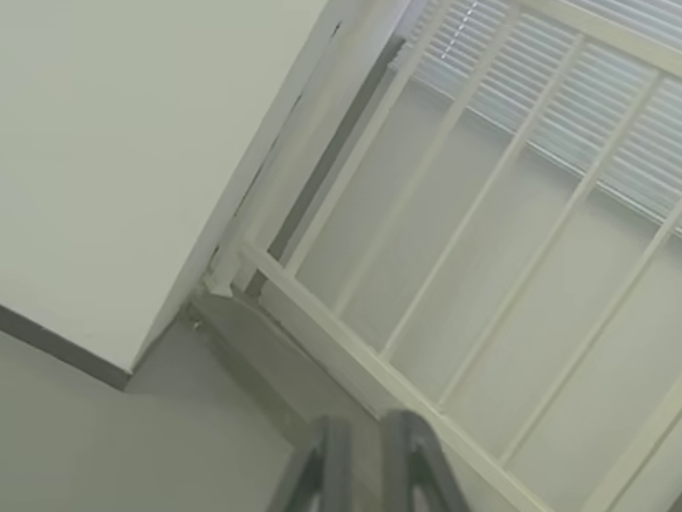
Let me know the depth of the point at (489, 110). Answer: ~1.571 m
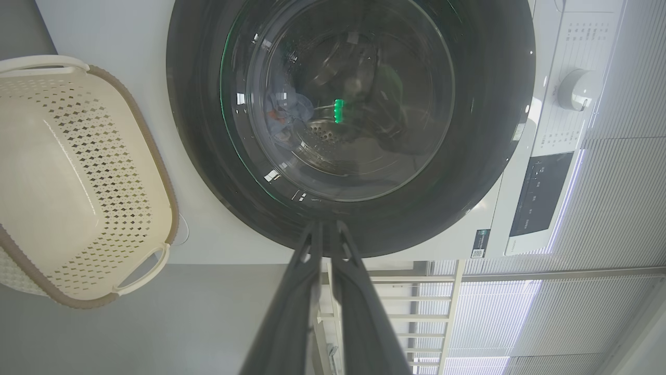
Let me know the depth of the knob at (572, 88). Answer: ~0.365 m
